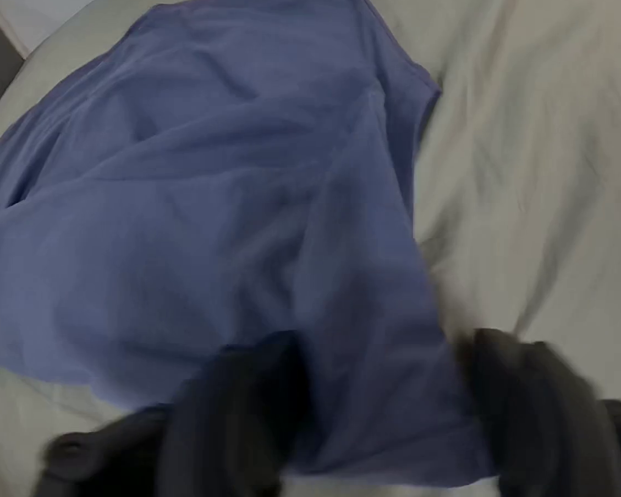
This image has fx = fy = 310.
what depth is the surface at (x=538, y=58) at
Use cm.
I'd estimate 12.8 cm.
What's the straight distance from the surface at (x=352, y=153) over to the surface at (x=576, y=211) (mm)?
Close to 105 mm.
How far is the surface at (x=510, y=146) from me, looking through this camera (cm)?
Roughly 11.7 cm.
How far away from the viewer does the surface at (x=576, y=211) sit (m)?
About 0.099 m from the camera.
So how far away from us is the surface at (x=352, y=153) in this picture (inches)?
That's 5.4 in.
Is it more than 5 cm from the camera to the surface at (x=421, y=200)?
yep
